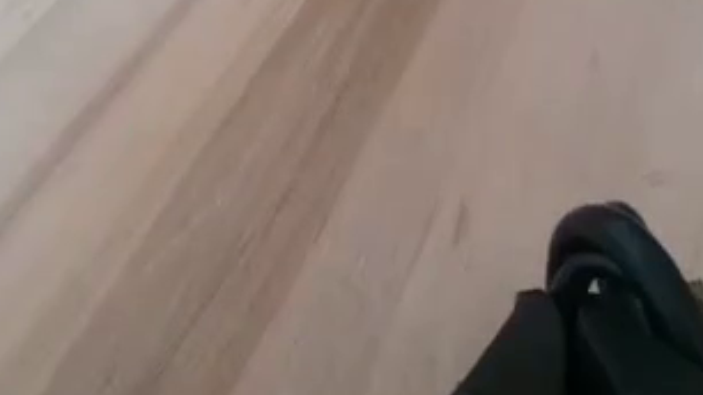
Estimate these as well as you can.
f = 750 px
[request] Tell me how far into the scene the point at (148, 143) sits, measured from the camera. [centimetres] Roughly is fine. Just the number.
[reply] 15
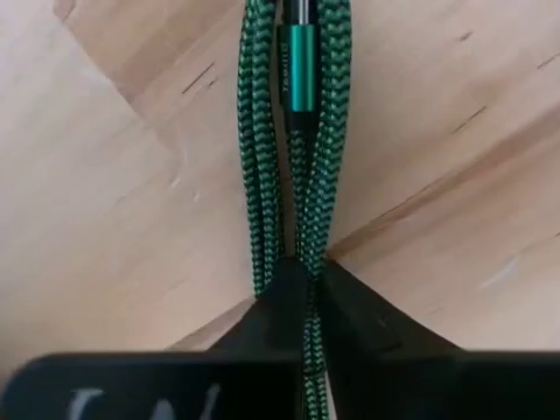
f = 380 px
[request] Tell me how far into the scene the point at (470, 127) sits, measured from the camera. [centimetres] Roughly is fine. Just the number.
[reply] 9
